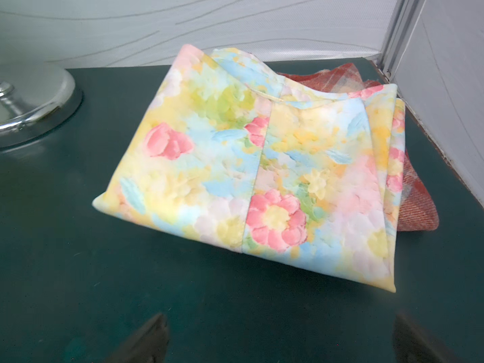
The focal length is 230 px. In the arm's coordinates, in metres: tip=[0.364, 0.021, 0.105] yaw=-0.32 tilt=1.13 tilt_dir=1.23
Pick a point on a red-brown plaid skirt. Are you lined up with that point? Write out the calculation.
Red-brown plaid skirt: pixel (418, 207)
Where the gripper would land if it went straight down: (266, 357)
Gap right in the picture ≈ 0.140 m
Gap up in the picture ≈ 0.111 m
Picture right, in the arm's axes = (cos(yaw), sin(yaw)) = (cos(-0.32), sin(-0.32)) = (0.949, -0.315)
Picture up, in the arm's axes = (-sin(yaw), cos(yaw)) = (0.315, 0.949)
Move = gap right × picture right + gap up × picture up = 0.140 × (0.949, -0.315) + 0.111 × (0.315, 0.949) = (0.168, 0.061) m
Goal = tip + move = (0.364, 0.021) + (0.168, 0.061) = (0.532, 0.082) m
Distance to move = √(0.168² + 0.061²) = 0.179 m
Lined up (within 0.02 m)? 0.179 ≥ 0.02, so no
